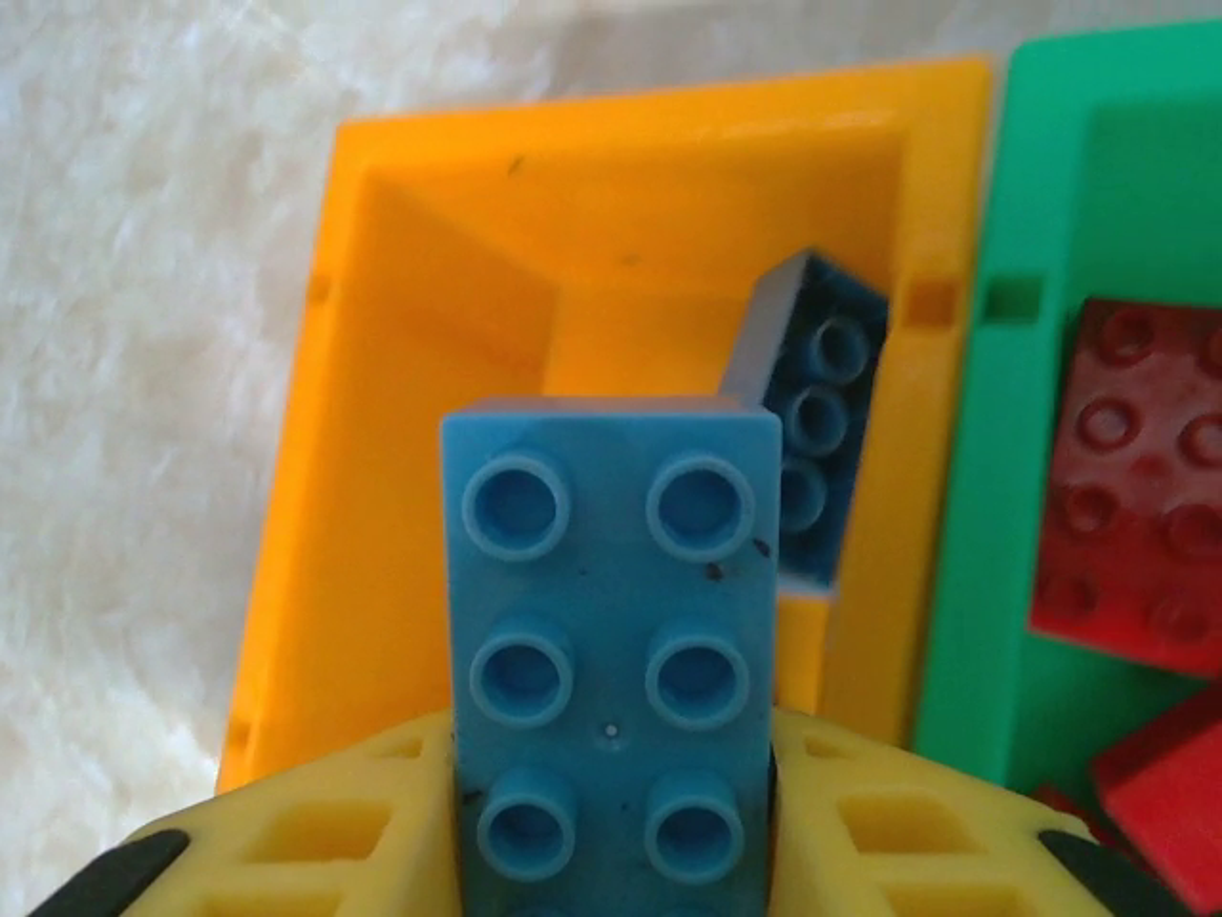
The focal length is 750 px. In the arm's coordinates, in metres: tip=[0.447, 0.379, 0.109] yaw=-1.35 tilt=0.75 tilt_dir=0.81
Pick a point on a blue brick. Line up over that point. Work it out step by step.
Blue brick: pixel (611, 648)
Where the gripper would land: (616, 750)
Error right in the image ≈ 0.010 m
Error up in the image ≈ 0.014 m
Image right, in the arm's axes = (cos(yaw), sin(yaw)) = (cos(-1.35), sin(-1.35)) = (0.219, -0.976)
Image up, in the arm's axes = (-sin(yaw), cos(yaw)) = (0.976, 0.219)
Move = error right × image right + error up × image up = 0.010 × (0.219, -0.976) + 0.014 × (0.976, 0.219) = (0.016, -0.007) m
New position = tip + move = (0.447, 0.379) + (0.016, -0.007) = (0.463, 0.372) m
Distance to move = √(0.016² + (-0.007)²) = 0.017 m
Lined up before moving (within 0.02 m)? 0.017 < 0.02, so yes
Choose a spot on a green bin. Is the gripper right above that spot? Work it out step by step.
Green bin: pixel (974, 574)
Where the gripper would land: (616, 750)
Error right in the image ≈ 0.042 m
Error up in the image ≈ 0.021 m
Image right, in the arm's axes = (cos(yaw), sin(yaw)) = (cos(-1.35), sin(-1.35)) = (0.219, -0.976)
Image up, in the arm's axes = (-sin(yaw), cos(yaw)) = (0.976, 0.219)
Move = error right × image right + error up × image up = 0.042 × (0.219, -0.976) + 0.021 × (0.976, 0.219) = (0.030, -0.036) m
New position = tip + move = (0.447, 0.379) + (0.030, -0.036) = (0.477, 0.343) m
Distance to move = √(0.030² + (-0.036)²) = 0.047 m
Lined up (within 0.02 m)? 0.047 ≥ 0.02, so no
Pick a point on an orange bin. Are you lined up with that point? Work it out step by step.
Orange bin: pixel (382, 383)
Where the gripper would land: (616, 750)
Error right in the image ≈ -0.068 m
Error up in the image ≈ 0.062 m
Image right, in the arm's axes = (cos(yaw), sin(yaw)) = (cos(-1.35), sin(-1.35)) = (0.219, -0.976)
Image up, in the arm's axes = (-sin(yaw), cos(yaw)) = (0.976, 0.219)
Move = error right × image right + error up × image up = -0.068 × (0.219, -0.976) + 0.062 × (0.976, 0.219) = (0.046, 0.080) m
New position = tip + move = (0.447, 0.379) + (0.046, 0.080) = (0.493, 0.459) m
Distance to move = √(0.046² + 0.080²) = 0.092 m
Lined up (within 0.02 m)? 0.092 ≥ 0.02, so no
